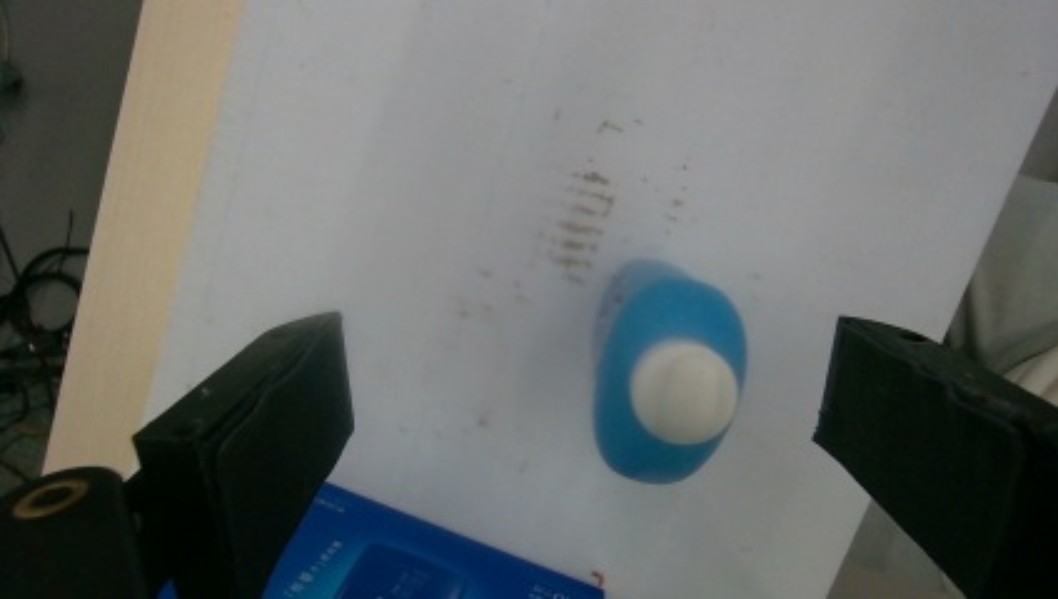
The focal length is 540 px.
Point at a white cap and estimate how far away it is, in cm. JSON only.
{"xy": [679, 390], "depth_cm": 16.6}
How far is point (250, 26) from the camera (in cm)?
36.4
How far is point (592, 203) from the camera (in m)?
0.35
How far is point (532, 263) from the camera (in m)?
0.36
